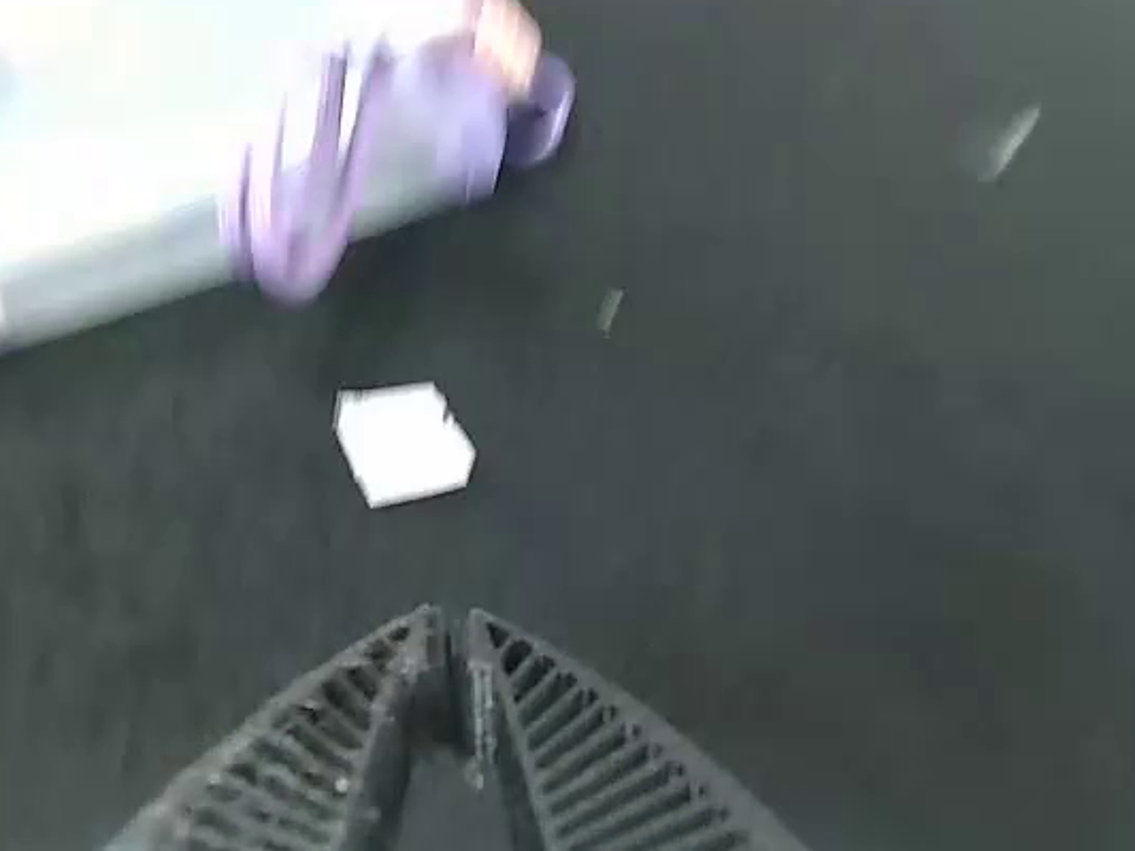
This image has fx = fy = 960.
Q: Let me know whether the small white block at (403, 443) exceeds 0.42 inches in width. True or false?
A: true
